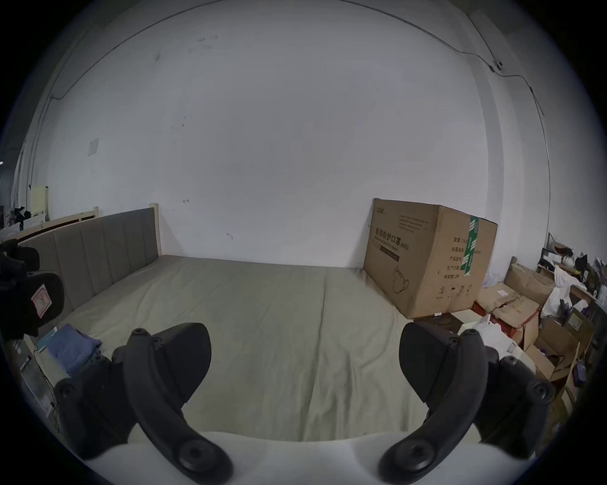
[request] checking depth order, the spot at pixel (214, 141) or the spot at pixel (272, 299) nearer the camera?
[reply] the spot at pixel (272, 299)
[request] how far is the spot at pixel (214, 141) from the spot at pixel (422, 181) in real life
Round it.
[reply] 145 centimeters
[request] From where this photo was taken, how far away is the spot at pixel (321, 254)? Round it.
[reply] 119 centimeters
